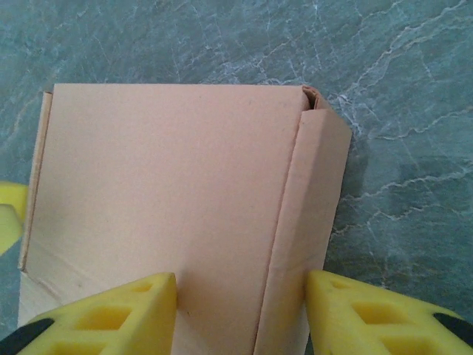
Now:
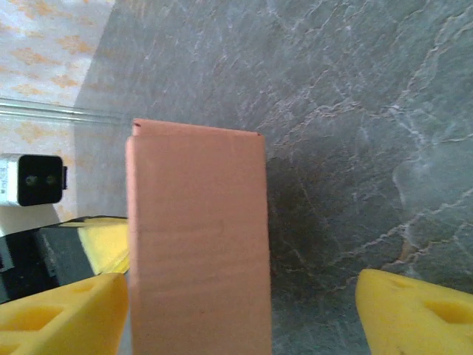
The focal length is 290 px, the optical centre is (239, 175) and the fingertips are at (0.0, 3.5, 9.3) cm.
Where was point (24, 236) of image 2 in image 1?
out of view
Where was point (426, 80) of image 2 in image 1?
[375, 78]
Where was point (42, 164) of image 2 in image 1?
out of view
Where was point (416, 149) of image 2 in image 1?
[353, 139]
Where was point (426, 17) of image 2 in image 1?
[388, 20]
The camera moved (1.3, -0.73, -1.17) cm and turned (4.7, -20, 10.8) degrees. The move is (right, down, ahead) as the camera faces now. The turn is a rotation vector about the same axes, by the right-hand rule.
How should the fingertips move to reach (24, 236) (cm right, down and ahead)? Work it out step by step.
Same point in image 1: out of view, so can't triangulate
Estimated depth ≈ 21.8 cm
Right of the camera ≈ -16.4 cm
Down from the camera ≈ 4.7 cm
Offset = (right, down, depth) - fingertips = (-16.4, 4.7, 21.8) - (0.0, 3.5, 9.3) = (-16.4, 1.2, 12.5) cm
Between the fingers? no
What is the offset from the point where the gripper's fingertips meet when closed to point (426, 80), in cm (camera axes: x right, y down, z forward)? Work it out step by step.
Same point in image 1: (375, 78)
Lens distortion: small
Corrected for the turn = (375, 78) rotated by (-4.7, 20, -10.8) degrees = (495, 43)
Parallax in x = 495 - 426 = 69 px
Pixels from centre = 495 - 239 = 256 px
Depth = (focal length × move right - pixels from centre × move ahead) / parallax = (290 × 1.3 - 256 × (-1.17)) / 69 = (377 - (-299.52)) / 69 = 676.52 / 69 = 9.8 cm
Right of the camera = (x - centre x) × depth / focal length = (426 - 239) × 9.8 / 290 = 6.3 cm
Down from the camera = (y - centre y) × depth / focal length = (80 - 175) × 9.8 / 290 = -3.2 cm
Offset = (right, down, depth) - fingertips = (6.3, -3.2, 9.8) - (0.0, 3.5, 9.3) = (6.3, -6.7, 0.5) cm
Between the fingers? no
